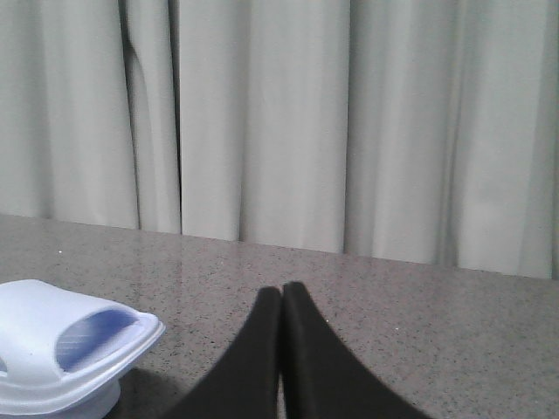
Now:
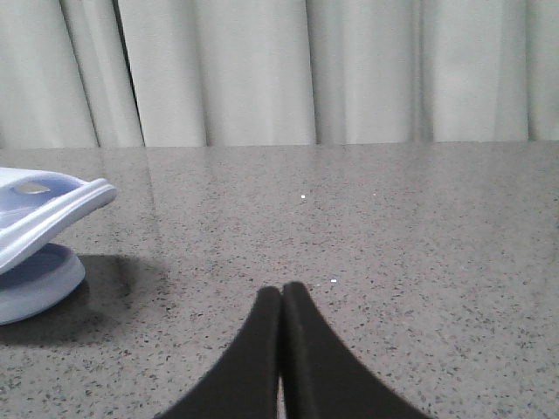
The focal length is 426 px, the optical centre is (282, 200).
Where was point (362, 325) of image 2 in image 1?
out of view
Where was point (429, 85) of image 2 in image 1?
[456, 213]
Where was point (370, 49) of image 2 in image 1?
[403, 175]
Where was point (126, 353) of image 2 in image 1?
out of view
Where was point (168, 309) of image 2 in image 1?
out of view
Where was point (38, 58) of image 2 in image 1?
[100, 145]
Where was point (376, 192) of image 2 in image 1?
[398, 325]
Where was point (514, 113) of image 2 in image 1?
[538, 251]
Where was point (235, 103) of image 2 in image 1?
[271, 204]
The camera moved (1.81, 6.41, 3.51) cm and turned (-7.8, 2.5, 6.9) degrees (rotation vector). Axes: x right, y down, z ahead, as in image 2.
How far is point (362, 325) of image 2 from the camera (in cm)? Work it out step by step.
Same point in image 1: out of view, so can't triangulate
Depth ≈ 25.1 cm
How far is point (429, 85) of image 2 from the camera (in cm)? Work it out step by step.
Same point in image 1: (456, 213)
Lens distortion: small
Without the rotation = (456, 213) rotated by (7.8, -2.5, -6.9) degrees = (433, 135)
Parallax in y = 135 − 85 = 50 px
Pixels from centre = 135 − 200 = -65 px
Depth = (focal length × move down − pixels from centre × move ahead) ÷ parallax = (426 × 6.41 − (-65) × 3.51) ÷ 50 = (2730.66 − (-228.15)) ÷ 50 = 2958.81 ÷ 50 = 59.2 cm
